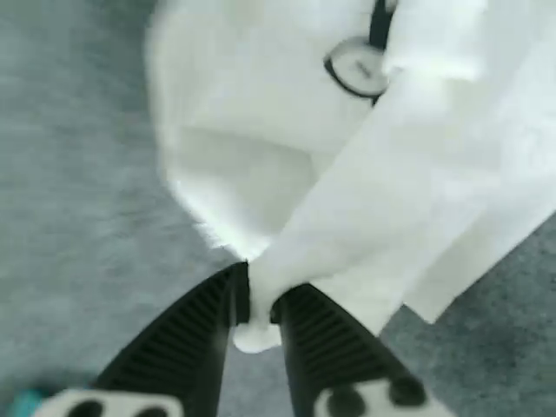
Query: hey which is further back, the spot at (347,375) or the spot at (187,86)
A) the spot at (347,375)
B) the spot at (187,86)
Result: B) the spot at (187,86)
Query: How much depth separates the spot at (316,79) from the spot at (464,343)?
A) 1.5 in
B) 2.6 in
C) 4.5 in
D) 7.8 in
Result: A) 1.5 in
Query: In terms of depth, which comes first from the camera: the spot at (299,36) or the spot at (467,302)?
A) the spot at (299,36)
B) the spot at (467,302)
Result: A) the spot at (299,36)
